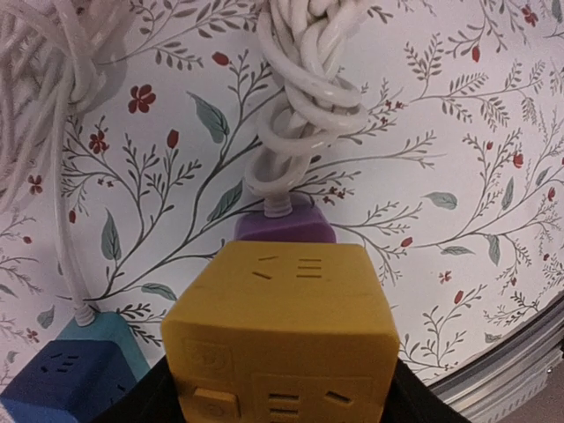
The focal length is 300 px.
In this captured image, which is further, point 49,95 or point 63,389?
point 49,95

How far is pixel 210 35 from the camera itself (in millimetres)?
139

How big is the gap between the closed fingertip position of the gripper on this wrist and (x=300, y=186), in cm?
9.4

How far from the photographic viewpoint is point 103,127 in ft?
0.479

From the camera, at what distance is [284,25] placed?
12.4 cm

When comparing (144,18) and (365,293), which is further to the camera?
(144,18)

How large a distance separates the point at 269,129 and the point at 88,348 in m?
0.157

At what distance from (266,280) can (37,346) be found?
0.242m

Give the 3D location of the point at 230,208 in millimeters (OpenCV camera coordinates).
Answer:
(-26, 1, 162)

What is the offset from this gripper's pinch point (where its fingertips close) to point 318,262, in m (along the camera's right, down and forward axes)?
(0.013, -0.034, 0.006)

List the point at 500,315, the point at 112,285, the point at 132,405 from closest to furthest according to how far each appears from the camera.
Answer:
the point at 132,405 < the point at 112,285 < the point at 500,315

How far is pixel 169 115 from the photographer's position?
14.8 cm

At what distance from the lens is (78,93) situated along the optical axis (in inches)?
4.80

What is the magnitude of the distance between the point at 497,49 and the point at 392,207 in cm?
13.5

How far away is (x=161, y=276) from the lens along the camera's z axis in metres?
0.169

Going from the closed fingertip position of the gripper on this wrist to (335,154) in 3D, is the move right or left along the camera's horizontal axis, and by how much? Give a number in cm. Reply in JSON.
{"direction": "right", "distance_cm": 3.0}

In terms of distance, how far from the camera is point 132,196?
15.6 cm

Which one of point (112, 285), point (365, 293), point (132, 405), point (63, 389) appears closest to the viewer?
point (132, 405)

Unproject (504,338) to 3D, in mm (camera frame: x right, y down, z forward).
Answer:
(214, 125, 211)

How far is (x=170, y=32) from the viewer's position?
137 millimetres

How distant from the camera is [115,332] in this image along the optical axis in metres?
0.156

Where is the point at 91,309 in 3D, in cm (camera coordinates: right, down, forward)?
(-12.5, 6.8, 16.5)

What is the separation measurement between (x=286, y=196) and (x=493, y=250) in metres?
0.160

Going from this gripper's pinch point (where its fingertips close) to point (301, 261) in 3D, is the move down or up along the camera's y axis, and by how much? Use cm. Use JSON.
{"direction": "up", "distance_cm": 3.5}

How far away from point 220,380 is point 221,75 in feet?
0.451

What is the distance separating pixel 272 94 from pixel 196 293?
110 millimetres

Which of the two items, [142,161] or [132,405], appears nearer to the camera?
[132,405]
